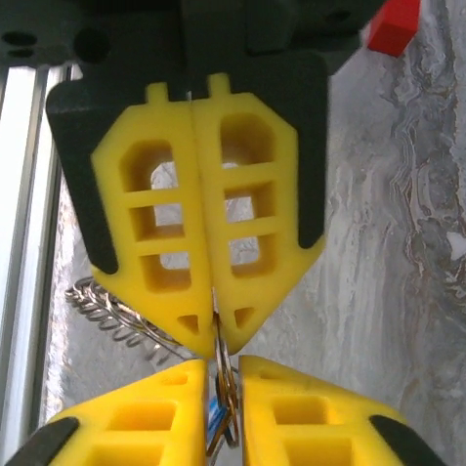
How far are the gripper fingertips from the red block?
about 32.4 centimetres

